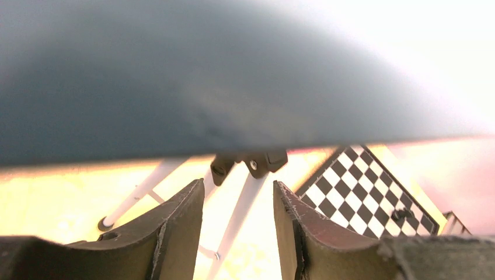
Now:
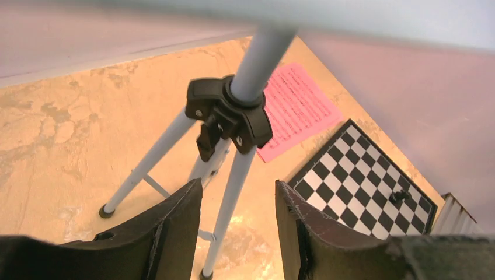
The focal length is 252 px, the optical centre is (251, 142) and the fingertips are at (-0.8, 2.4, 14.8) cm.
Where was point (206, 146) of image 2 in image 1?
[220, 171]
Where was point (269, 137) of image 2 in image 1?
[283, 163]
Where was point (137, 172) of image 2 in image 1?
[142, 187]
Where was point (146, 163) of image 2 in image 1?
[153, 179]
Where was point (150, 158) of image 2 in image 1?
[157, 175]
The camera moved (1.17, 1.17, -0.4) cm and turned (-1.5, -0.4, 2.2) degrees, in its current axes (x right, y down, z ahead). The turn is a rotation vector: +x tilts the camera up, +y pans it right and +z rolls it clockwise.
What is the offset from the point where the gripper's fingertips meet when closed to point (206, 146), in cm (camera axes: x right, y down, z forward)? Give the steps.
In image 1: (220, 171)
Lens distortion: small
Corrected for the turn = (220, 171) rotated by (1.5, 0.4, -2.2) degrees = (223, 165)
Shift in y = 165 − 146 = 19 px
Pixels from centre = 165 − 142 = 23 px
Depth = (focal length × move down − pixels from centre × move ahead) ÷ shift = (252 × 1.17 − 23 × (-0.4)) ÷ 19 = (294.84 − (-9.2)) ÷ 19 = 304.04 ÷ 19 = 16.0 cm
Right of the camera = (x − centre x) × depth ÷ focal length = (206 − 251) × 16.0 ÷ 252 = -2.9 cm
Down from the camera = (y − centre y) × depth ÷ focal length = (146 − 142) × 16.0 ÷ 252 = 0.3 cm
Offset = (right, down, depth) − fingertips = (-2.9, 0.3, 16.0) − (-0.8, 2.4, 14.8) = (-2.1, -2.1, 1.2) cm
Between the fingers? no
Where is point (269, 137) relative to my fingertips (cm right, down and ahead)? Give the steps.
In image 1: (283, 163)
Lens distortion: small
Corrected for the turn = (283, 163) rotated by (1.5, 0.4, -2.2) degrees = (285, 155)
Shift in y = 155 − 137 = 18 px
Pixels from centre = 155 − 142 = 13 px
Depth = (focal length × move down − pixels from centre × move ahead) ÷ shift = (252 × 1.17 − 13 × (-0.4)) ÷ 18 = (294.84 − (-5.2)) ÷ 18 = 300.04 ÷ 18 = 16.7 cm
Right of the camera = (x − centre x) × depth ÷ focal length = (269 − 251) × 16.7 ÷ 252 = 1.2 cm
Down from the camera = (y − centre y) × depth ÷ focal length = (137 − 142) × 16.7 ÷ 252 = -0.3 cm
Offset = (right, down, depth) − fingertips = (1.2, -0.3, 16.7) − (-0.8, 2.4, 14.8) = (2.0, -2.7, 1.9) cm
Between the fingers? no
